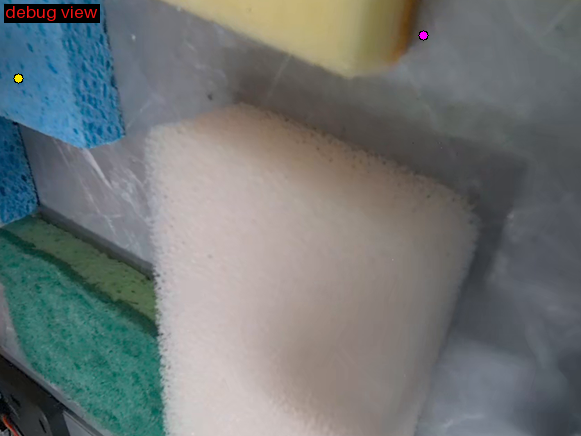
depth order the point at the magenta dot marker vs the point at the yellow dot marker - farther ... point at the yellow dot marker
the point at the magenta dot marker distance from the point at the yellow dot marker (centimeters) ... 13.4
